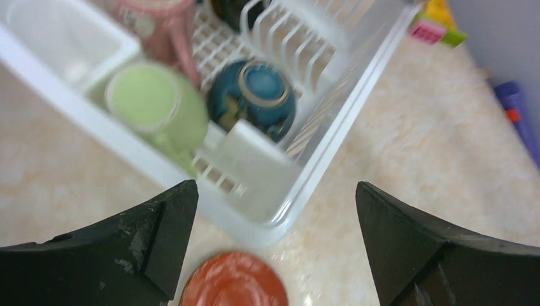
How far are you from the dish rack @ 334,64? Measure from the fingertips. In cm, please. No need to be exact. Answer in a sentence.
From the end effector fingertips to the dish rack @ 334,64 it is 31 cm.

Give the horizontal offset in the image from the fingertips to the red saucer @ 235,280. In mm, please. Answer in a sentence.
With respect to the gripper tips, the lateral displacement of the red saucer @ 235,280 is 44 mm left.

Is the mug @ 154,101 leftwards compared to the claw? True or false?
True

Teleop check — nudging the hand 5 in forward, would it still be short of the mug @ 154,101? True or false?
False

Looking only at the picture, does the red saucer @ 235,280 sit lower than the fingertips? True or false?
True.

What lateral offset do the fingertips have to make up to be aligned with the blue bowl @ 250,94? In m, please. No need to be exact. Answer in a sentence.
The arm's lateral step to align the jaws with the blue bowl @ 250,94 is 0.03 m left.

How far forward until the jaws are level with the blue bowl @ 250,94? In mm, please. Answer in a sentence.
The along-axis distance from the fingertips to the blue bowl @ 250,94 works out to 170 mm.

